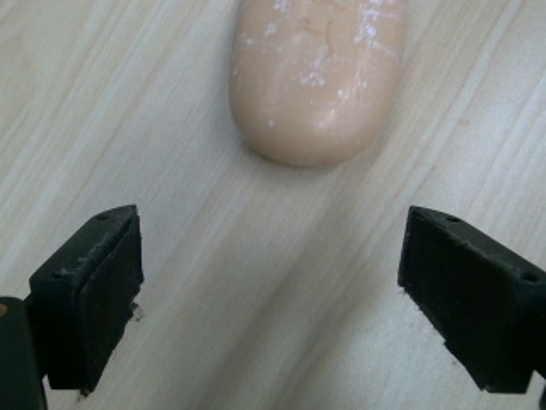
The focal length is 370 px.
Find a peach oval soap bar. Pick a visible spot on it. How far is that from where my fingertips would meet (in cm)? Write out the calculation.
Where the fingertips would meet: at (270, 229), depth ≈ 11.4 cm
Peach oval soap bar: at (318, 46), depth ≈ 11.7 cm
Ahead = object depth - fingertip depth = 11.7 - 11.4 = 0.3 cm
Right of the fingertips ≈ 1.6 cm
Down from the fingertips ≈ -5.8 cm
Distance = √(ahead² + right² + down²) = √(0.3² + 1.6² + (-5.8)²) = 6.0 cm
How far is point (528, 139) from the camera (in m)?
0.135
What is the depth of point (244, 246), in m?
0.139
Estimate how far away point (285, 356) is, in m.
0.134
